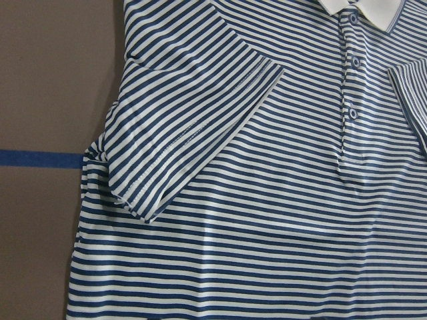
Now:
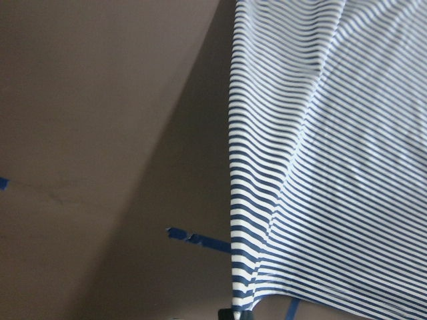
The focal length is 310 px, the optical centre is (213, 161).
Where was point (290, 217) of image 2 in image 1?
out of view
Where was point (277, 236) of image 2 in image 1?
out of view
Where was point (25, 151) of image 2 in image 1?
out of view
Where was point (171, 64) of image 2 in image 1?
out of view
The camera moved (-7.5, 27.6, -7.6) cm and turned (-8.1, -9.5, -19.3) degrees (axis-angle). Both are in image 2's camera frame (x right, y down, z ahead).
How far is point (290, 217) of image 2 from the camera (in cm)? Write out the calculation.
Same point in image 1: out of view, so can't triangulate
Estimated depth ≈ 29.9 cm
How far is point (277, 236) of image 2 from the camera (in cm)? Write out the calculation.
Same point in image 1: out of view, so can't triangulate
Estimated depth ≈ 28.8 cm
